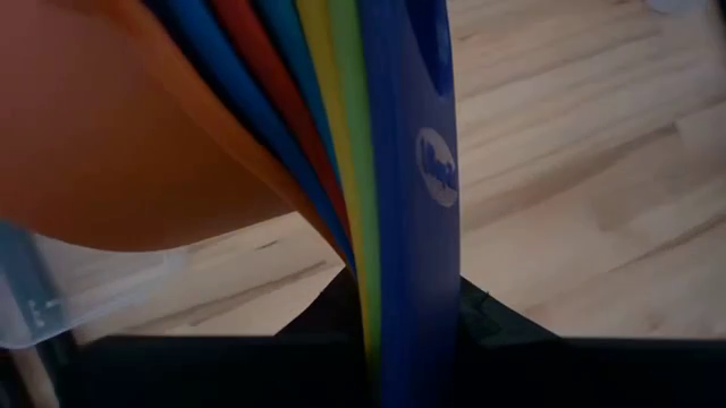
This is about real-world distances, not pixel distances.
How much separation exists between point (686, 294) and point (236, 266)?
0.550m

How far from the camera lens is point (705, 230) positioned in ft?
1.531

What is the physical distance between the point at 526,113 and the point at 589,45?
0.401 feet

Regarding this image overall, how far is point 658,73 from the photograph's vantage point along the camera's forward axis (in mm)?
460

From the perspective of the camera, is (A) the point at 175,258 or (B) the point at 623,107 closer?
(A) the point at 175,258

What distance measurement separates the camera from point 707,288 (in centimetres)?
46.6

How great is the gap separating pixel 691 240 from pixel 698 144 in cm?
12.4

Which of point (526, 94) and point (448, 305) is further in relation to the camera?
point (526, 94)

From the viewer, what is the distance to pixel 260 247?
0.385 meters

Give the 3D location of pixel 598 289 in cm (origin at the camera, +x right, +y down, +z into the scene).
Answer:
(28.3, 10.0, 44.3)

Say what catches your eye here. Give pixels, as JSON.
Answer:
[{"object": "measuring cups", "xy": [227, 125]}]

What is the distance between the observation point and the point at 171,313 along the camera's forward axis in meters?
0.372

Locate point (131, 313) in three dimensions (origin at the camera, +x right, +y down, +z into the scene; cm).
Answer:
(-23.6, 10.6, 36.6)

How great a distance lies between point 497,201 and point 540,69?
0.168 metres

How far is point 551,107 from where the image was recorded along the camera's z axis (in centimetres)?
43.7

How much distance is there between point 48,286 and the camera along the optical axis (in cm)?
35.2

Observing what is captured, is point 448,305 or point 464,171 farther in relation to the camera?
point 464,171

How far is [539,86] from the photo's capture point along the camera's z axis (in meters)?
0.435
